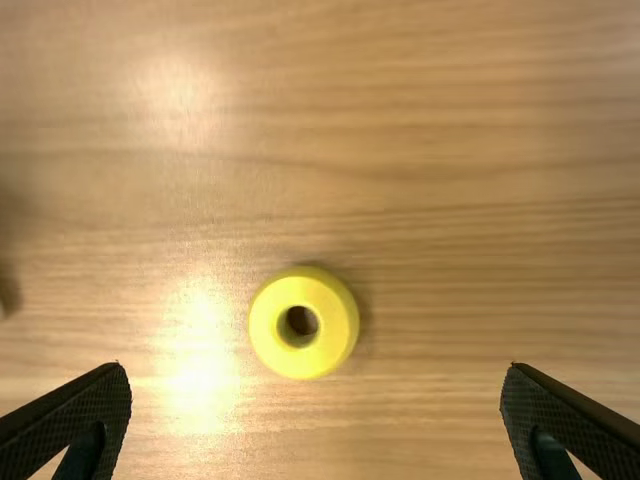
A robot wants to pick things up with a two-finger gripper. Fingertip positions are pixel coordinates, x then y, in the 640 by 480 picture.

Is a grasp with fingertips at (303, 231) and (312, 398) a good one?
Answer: Yes

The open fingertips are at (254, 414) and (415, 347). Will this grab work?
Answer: No

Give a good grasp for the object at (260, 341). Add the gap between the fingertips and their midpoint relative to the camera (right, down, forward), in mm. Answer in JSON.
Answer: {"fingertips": [[248, 270], [369, 362]], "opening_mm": 70, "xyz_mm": [-3, 34, 178]}

